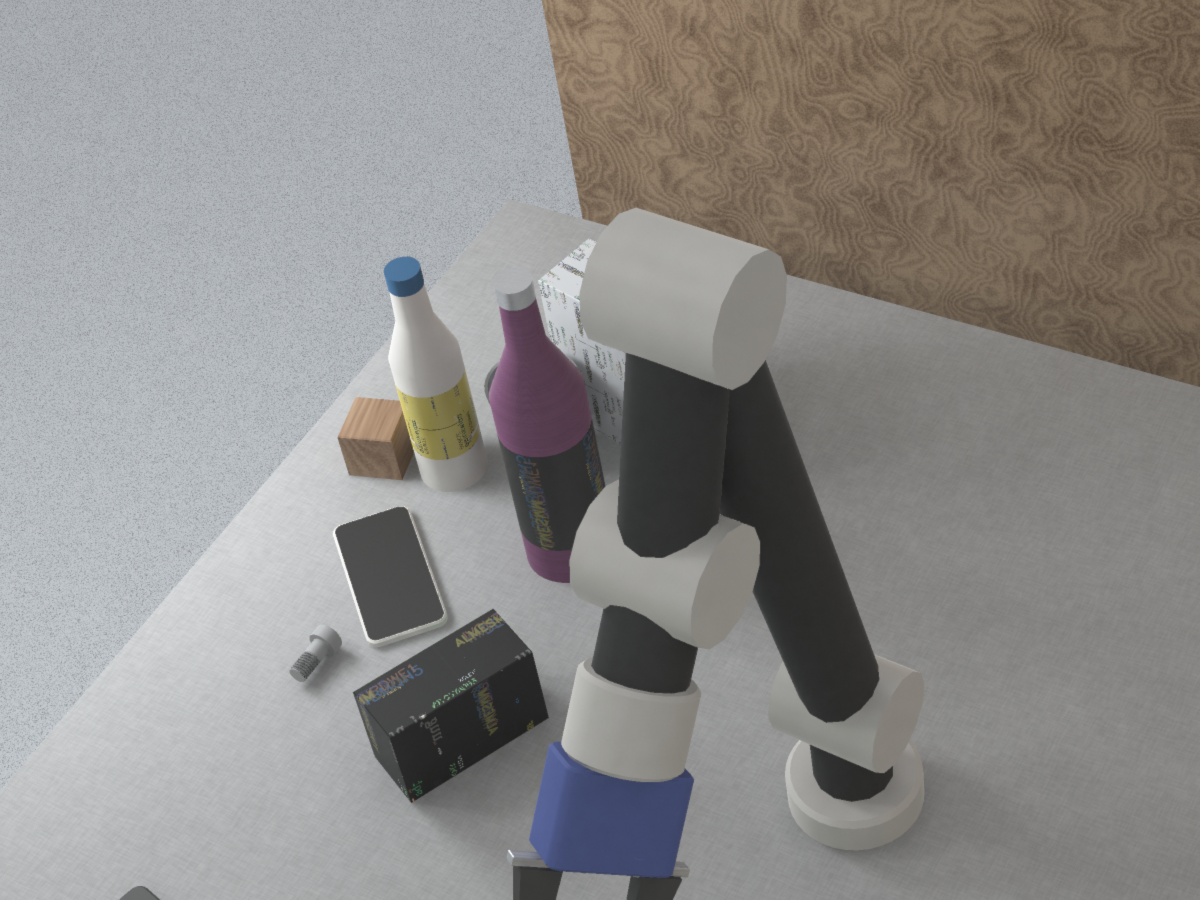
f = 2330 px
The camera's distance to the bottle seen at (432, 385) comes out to 6.3 ft.
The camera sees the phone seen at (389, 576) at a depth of 6.4 ft.
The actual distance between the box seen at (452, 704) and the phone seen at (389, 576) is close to 0.7 ft.
